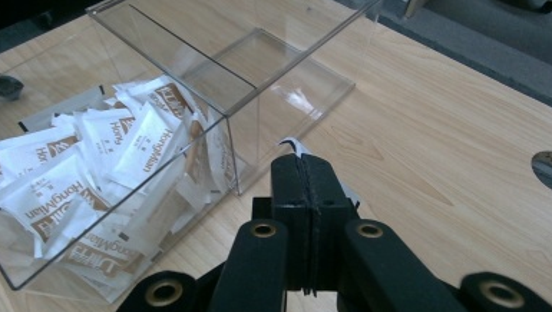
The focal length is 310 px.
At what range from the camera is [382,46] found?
0.39 meters

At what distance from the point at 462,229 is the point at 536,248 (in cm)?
6.0

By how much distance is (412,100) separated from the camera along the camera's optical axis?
34.3cm

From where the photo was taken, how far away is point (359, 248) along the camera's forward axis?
6.6 centimetres

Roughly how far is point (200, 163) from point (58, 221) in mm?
95

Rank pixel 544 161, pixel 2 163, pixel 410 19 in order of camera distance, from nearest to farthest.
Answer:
1. pixel 2 163
2. pixel 544 161
3. pixel 410 19

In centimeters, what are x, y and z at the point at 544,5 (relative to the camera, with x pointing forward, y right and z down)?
(146.3, 124.0, -70.0)

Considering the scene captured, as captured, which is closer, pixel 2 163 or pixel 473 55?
pixel 2 163

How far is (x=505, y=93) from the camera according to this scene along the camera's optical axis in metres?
0.35

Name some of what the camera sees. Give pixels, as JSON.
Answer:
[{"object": "small white paper sachet", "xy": [288, 145]}]

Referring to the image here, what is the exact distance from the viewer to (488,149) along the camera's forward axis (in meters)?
0.31

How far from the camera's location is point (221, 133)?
7.67 inches

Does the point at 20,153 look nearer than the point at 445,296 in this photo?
No

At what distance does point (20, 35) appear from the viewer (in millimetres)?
1142

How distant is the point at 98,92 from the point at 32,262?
0.15 metres

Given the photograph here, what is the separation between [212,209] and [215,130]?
3.93 inches

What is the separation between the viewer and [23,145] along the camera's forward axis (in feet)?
0.71

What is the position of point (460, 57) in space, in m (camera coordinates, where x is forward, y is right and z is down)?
(1.264, 0.745, -0.396)
